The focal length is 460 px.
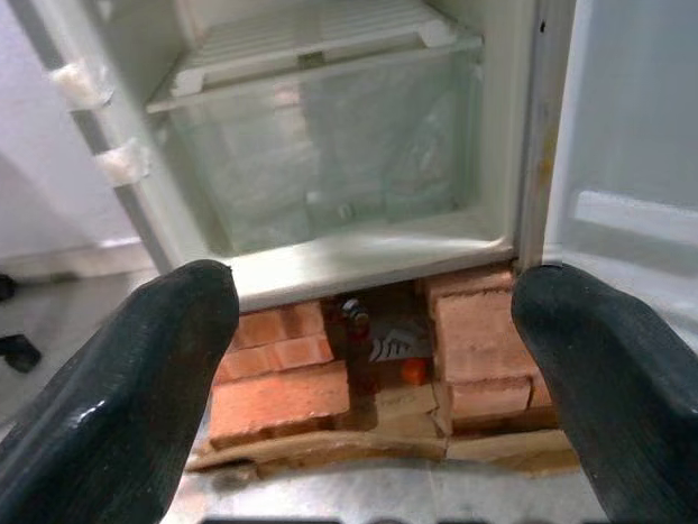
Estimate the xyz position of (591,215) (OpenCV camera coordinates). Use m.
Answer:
(0.200, -0.038, 0.374)

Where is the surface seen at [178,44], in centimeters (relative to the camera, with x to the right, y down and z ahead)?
(-24.2, -31.0, 64.2)

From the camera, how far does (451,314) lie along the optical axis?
57.2cm

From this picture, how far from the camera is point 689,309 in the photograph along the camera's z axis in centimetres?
36.5

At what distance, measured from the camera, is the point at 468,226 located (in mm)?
609

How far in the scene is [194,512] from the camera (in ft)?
2.071

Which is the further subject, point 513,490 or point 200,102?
point 513,490

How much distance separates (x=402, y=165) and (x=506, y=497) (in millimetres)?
448

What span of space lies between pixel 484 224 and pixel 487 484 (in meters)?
0.342

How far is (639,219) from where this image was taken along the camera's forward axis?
1.157 ft

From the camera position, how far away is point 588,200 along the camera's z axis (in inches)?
14.58

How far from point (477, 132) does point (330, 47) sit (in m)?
0.209

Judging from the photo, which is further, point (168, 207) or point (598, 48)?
point (168, 207)

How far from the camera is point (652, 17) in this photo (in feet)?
0.980

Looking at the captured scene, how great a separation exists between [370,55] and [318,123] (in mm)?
98

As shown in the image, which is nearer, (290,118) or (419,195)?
(290,118)

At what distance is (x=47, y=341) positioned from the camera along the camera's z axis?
93.4 centimetres
